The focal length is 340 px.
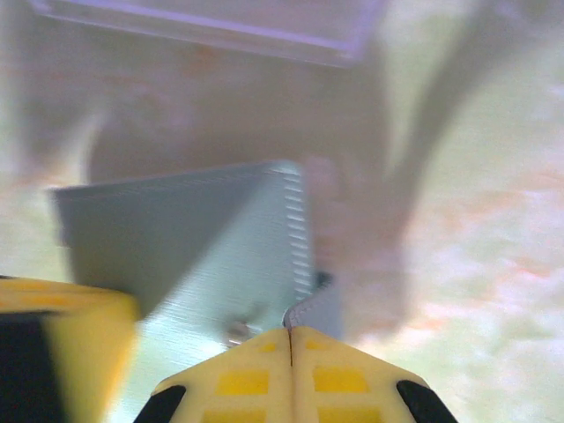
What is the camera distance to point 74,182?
11.7 centimetres

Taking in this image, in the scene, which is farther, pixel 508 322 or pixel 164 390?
pixel 508 322

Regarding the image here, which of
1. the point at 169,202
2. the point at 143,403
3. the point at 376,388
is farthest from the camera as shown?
the point at 143,403

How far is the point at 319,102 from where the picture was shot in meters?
0.119

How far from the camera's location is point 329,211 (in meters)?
0.125

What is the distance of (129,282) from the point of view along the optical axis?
10.8cm

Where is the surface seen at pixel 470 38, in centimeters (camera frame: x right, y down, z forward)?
(6.6, -6.1, 12.0)

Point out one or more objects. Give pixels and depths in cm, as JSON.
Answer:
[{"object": "holder", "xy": [194, 238], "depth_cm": 10.5}]

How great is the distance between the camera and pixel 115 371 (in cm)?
9.0

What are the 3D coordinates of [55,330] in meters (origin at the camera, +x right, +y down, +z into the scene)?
(-0.047, 0.024, 0.070)

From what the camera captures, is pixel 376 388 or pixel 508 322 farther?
pixel 508 322

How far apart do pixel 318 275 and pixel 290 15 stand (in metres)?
0.091

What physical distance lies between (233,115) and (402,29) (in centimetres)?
6.6

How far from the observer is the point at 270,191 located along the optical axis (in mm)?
105

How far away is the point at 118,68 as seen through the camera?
113 mm

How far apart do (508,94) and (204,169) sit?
11.3 cm

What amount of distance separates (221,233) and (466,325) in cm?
10.4

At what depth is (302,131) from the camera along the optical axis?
0.394 feet
